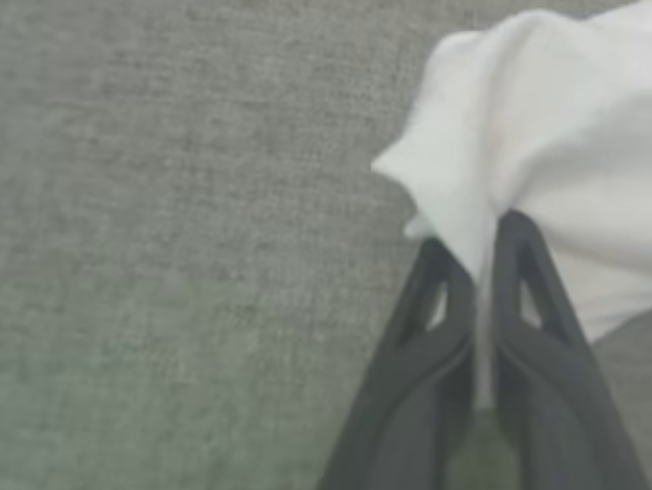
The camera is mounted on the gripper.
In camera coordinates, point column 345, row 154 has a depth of 128 mm.
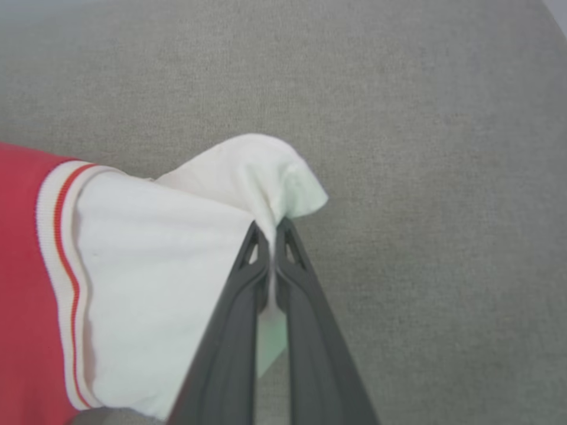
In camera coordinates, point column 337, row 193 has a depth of 194 mm.
